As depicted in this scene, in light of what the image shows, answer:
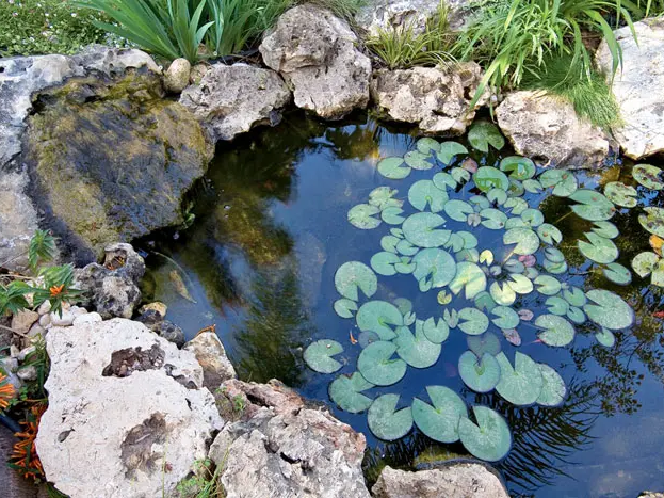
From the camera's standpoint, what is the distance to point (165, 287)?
9.92 feet

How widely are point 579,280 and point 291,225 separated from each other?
184 centimetres

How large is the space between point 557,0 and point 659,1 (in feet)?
3.95

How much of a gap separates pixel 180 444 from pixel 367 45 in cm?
343

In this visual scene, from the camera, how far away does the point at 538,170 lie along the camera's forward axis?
3.79 meters

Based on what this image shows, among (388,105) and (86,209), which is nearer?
(86,209)

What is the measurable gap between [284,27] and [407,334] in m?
2.48

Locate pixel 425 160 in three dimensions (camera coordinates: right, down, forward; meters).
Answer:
(0.70, -0.66, 3.83)

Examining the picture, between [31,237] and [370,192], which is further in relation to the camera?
[370,192]

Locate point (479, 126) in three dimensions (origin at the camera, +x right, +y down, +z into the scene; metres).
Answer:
(1.16, -0.97, 4.06)

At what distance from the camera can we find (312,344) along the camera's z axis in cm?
284

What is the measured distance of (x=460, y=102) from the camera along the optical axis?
3.98m

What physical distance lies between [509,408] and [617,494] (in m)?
0.57

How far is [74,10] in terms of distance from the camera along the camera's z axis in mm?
4174

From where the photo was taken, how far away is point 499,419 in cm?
257

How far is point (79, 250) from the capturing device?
288cm

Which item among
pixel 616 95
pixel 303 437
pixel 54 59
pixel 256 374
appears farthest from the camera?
pixel 616 95

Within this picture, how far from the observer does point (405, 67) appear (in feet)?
13.6

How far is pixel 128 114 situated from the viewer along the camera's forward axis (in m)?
3.41

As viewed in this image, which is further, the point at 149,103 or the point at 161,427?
the point at 149,103

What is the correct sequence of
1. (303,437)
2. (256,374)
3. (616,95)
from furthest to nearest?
(616,95)
(256,374)
(303,437)

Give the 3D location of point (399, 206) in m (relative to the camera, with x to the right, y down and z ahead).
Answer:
(0.46, -0.29, 3.50)

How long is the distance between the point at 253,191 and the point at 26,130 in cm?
143
